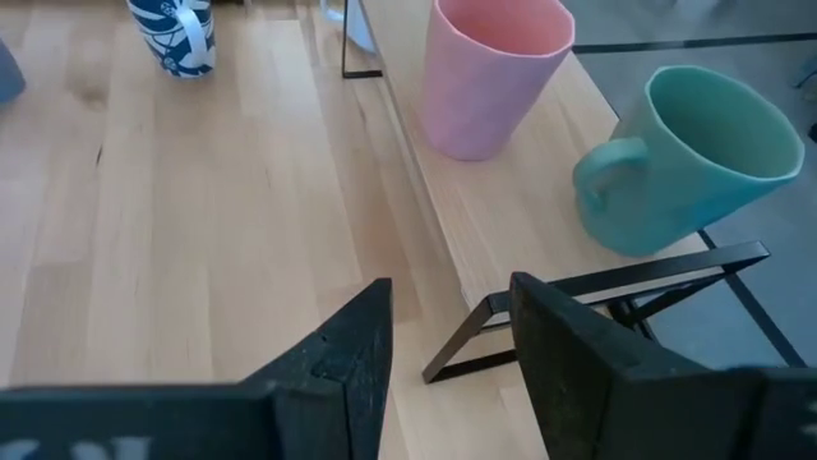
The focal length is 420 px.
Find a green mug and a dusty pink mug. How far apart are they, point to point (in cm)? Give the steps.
Green mug: pixel (673, 189), depth ≈ 21.8 cm
Dusty pink mug: pixel (524, 27), depth ≈ 27.5 cm
Offset in the image plane ≈ 12.9 cm
Depth offset = 27.5 − 21.8 = 5.7 cm
Distance = √(offset in the image plane² + depth offset²) = √(12.9² + 5.7²) = 14.1 cm
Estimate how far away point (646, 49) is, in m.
2.253
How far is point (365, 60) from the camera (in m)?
0.576
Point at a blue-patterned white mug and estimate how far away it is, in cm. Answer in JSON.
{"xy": [174, 21], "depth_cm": 43.3}
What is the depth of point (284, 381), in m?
0.058
